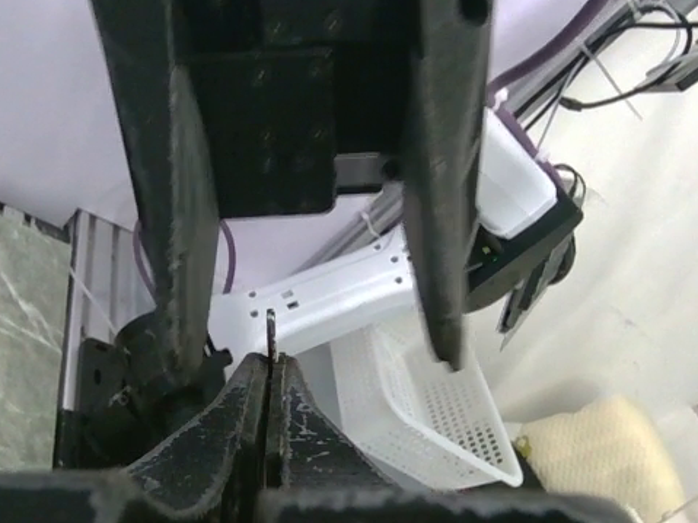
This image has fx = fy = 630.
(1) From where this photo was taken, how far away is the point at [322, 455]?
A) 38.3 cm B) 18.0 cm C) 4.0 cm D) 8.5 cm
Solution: D
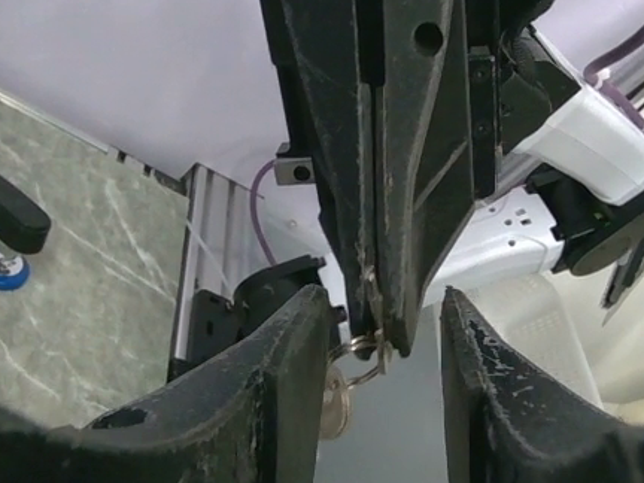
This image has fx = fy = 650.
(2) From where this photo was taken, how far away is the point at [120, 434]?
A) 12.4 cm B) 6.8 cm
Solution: B
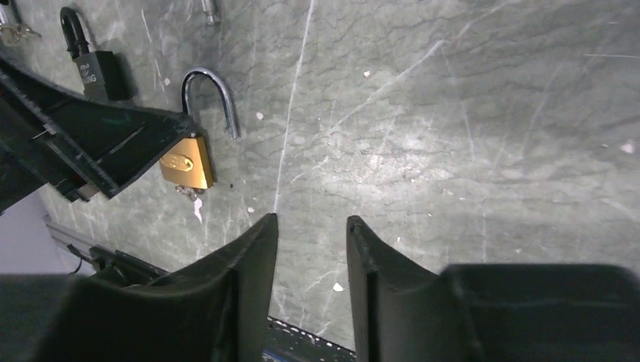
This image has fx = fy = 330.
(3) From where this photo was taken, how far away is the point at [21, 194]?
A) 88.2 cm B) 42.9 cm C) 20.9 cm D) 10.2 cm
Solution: C
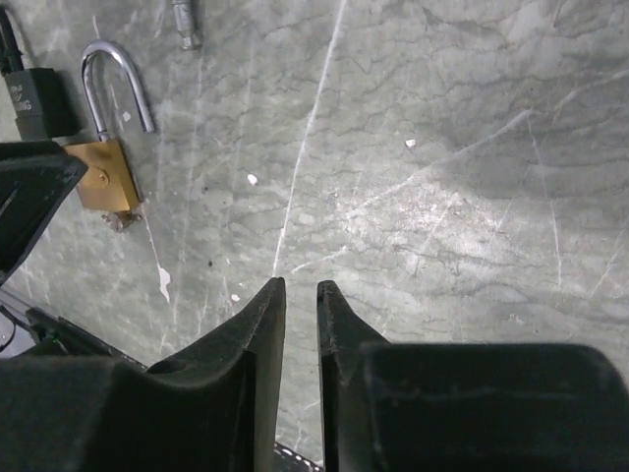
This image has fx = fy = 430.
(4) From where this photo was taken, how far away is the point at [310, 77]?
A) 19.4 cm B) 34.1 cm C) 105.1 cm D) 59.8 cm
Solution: A
